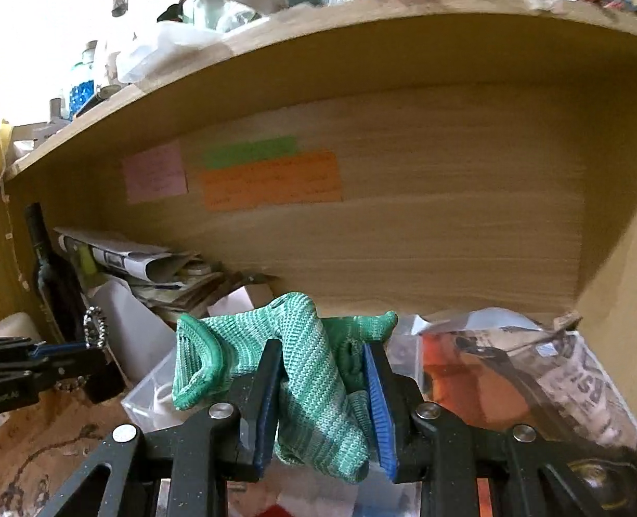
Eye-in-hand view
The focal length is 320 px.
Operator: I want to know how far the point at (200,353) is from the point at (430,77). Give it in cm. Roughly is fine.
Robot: 32
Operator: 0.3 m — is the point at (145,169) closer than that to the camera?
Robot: No
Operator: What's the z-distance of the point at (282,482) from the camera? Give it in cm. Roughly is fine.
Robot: 23
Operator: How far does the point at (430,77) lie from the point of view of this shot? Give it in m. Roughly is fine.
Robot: 0.28
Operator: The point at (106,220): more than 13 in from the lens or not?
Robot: Yes
